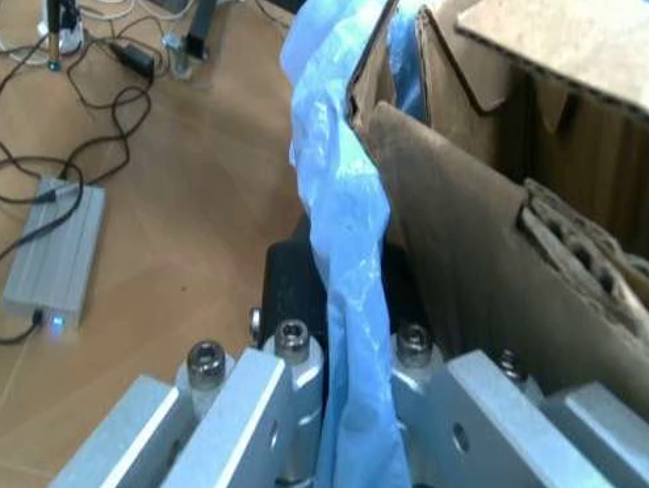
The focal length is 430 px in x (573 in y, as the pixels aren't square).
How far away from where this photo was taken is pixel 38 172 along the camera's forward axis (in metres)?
0.922

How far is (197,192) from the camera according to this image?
3.598 feet

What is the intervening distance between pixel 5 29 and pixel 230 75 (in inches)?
25.06

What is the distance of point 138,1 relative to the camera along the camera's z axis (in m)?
1.368

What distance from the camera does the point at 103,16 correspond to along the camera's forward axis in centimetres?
126.3

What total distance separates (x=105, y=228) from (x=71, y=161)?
171 millimetres

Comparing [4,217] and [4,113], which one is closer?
[4,217]

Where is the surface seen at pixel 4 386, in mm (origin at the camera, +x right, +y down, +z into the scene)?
(-561, 187, 703)

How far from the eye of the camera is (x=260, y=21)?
164.6 centimetres

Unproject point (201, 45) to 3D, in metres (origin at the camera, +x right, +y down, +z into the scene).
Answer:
(-0.357, -0.431, 1.202)

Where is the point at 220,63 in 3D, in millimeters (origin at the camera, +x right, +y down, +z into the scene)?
(-354, -456, 1406)

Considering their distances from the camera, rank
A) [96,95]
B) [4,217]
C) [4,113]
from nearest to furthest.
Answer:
[4,217]
[4,113]
[96,95]

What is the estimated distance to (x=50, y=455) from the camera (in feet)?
2.255

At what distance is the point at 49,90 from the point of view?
1045 mm

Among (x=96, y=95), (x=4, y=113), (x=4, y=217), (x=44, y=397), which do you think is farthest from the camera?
(x=96, y=95)

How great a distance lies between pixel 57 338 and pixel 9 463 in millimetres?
178

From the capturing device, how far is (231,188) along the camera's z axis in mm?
1157

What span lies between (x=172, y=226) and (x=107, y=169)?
199 mm

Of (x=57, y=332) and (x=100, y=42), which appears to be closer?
(x=57, y=332)

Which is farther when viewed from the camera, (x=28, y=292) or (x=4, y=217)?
(x=4, y=217)

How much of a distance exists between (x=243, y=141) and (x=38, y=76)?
558 mm

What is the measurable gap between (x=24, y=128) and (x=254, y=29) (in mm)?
877

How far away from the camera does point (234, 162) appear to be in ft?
3.972
